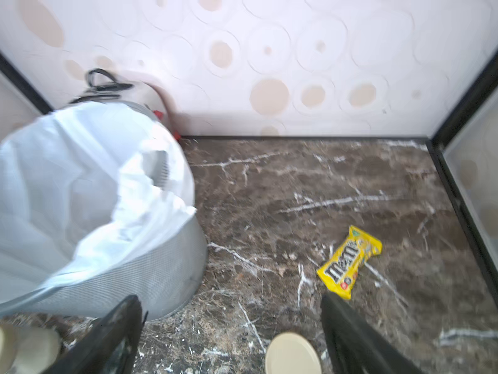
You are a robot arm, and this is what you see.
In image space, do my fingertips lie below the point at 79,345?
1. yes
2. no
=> 2.
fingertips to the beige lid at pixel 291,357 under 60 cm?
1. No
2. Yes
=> 2.
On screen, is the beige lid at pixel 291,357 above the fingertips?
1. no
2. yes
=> 1.
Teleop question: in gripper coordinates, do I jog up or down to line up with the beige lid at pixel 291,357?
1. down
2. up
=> 1.
